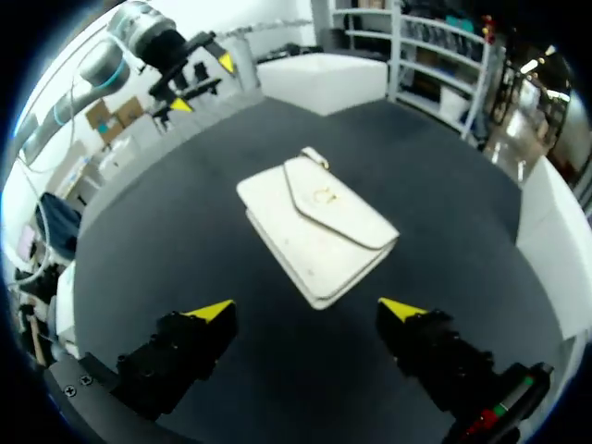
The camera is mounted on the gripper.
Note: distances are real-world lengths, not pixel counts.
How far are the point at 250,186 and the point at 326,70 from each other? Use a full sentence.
The point at 250,186 and the point at 326,70 are 389 mm apart.

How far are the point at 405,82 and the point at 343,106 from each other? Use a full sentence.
The point at 405,82 and the point at 343,106 are 2768 mm apart.

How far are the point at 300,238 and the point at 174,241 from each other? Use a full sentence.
The point at 300,238 and the point at 174,241 are 247 mm apart.

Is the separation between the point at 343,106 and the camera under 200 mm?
no

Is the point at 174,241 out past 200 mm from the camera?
yes

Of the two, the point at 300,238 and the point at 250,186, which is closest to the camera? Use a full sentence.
From the camera's viewpoint, the closer of the point at 300,238 and the point at 250,186 is the point at 300,238.

